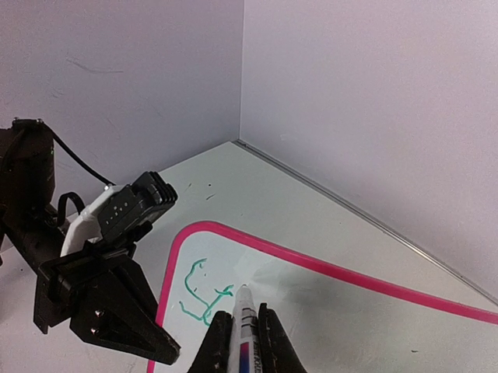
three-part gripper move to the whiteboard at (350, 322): 5.9 centimeters to the right; 4.0 centimeters down; 2.2 centimeters forward
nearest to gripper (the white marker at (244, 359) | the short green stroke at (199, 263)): the white marker
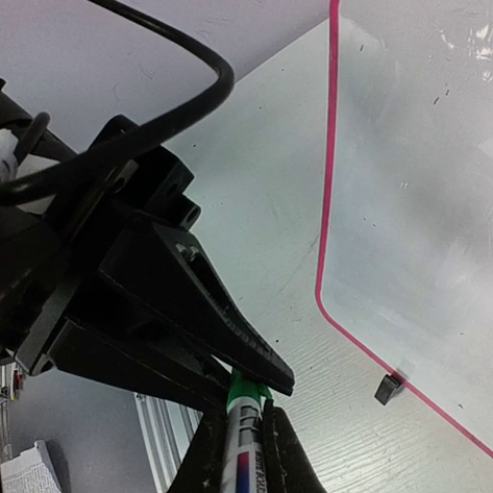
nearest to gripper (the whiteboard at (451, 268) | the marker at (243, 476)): the marker
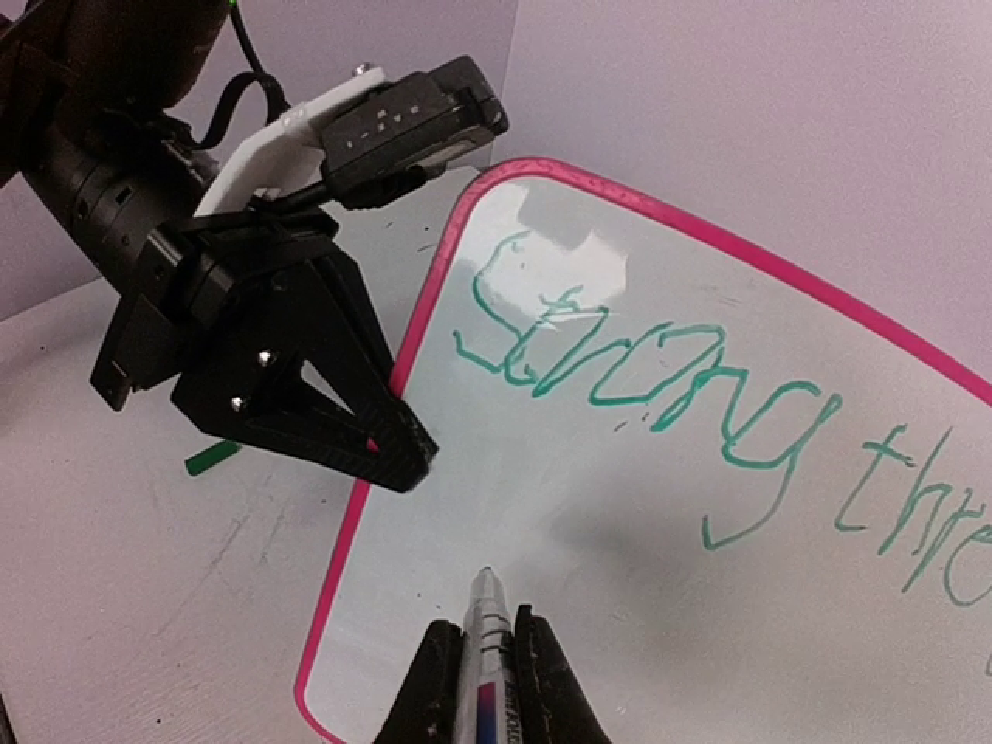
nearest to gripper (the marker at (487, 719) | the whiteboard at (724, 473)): the marker
